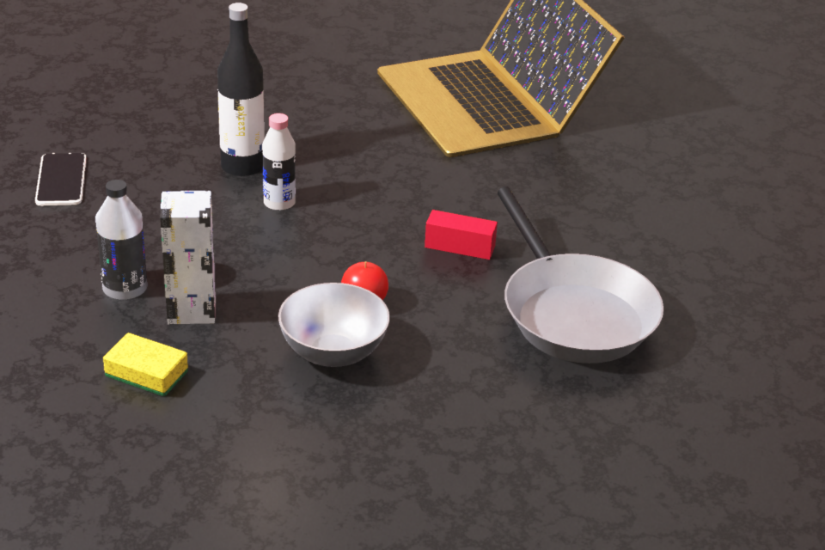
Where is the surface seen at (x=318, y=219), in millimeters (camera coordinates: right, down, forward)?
(-156, -92, 2460)

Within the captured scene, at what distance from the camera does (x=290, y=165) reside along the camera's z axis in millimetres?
2438

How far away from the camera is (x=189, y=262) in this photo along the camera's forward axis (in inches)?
84.76

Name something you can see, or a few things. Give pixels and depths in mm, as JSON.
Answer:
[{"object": "bottle", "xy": [121, 244], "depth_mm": 2202}, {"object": "block", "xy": [461, 235], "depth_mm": 2374}]

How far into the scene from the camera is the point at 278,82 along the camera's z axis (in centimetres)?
283.3

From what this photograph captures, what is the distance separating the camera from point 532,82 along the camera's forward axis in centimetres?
279.6

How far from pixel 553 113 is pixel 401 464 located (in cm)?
95.8

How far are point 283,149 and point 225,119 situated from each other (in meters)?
0.15

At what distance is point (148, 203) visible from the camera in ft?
8.13

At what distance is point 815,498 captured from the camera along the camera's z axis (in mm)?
1975

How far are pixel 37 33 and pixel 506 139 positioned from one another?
986mm

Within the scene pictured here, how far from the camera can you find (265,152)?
7.948 ft

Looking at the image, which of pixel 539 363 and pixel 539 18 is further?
pixel 539 18

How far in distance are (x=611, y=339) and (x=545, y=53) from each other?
2.503 ft

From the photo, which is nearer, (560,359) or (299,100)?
(560,359)

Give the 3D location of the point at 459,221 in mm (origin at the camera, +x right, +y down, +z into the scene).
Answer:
(76, -87, 2388)

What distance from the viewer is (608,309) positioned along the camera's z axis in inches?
90.02

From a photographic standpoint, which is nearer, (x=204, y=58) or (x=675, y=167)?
(x=675, y=167)
